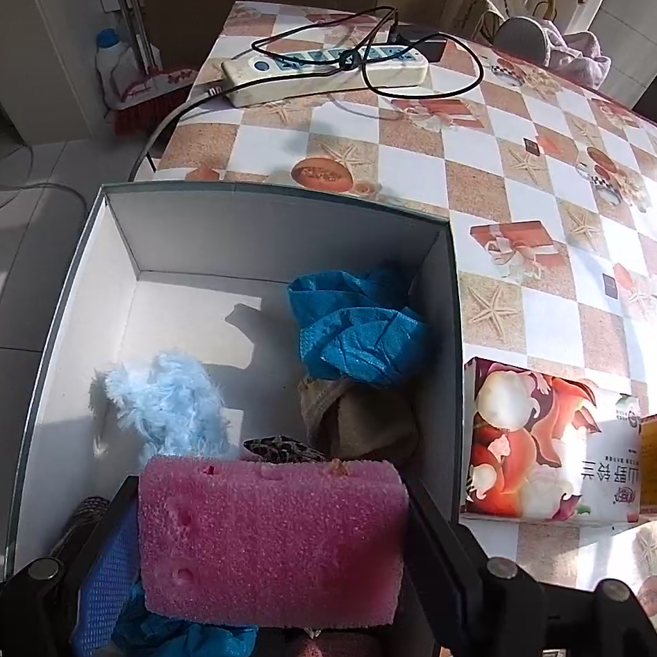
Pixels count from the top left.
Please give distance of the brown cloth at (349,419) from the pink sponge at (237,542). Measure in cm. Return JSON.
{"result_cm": 14}
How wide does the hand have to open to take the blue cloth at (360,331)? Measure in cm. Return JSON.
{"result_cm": 6}
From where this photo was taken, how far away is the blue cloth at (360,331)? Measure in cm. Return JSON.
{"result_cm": 21}
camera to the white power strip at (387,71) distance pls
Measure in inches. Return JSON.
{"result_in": 14}
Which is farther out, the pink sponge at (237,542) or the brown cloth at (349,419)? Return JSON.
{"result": "brown cloth"}
